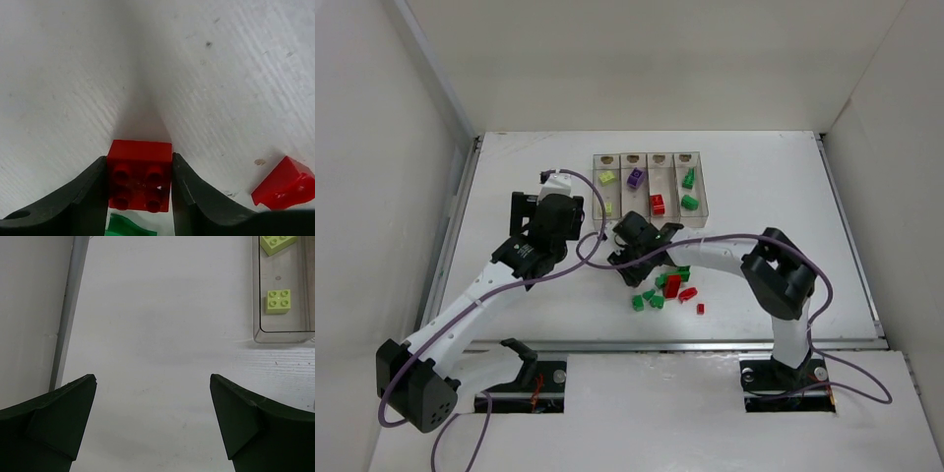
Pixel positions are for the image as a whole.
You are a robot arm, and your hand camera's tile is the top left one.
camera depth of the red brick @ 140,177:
139 millimetres
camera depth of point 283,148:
148 millimetres
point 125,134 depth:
153 millimetres
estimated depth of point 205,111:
144 millimetres
